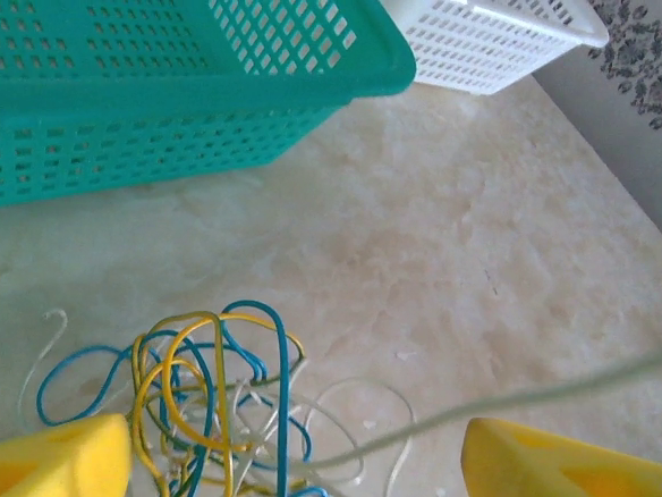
Carrying the white basket @ [475, 45] to the teal basket @ [67, 97] means a horizontal move to the left in the frame.
toward the teal basket @ [67, 97], the camera-relative depth direction for the white basket @ [475, 45]: closer
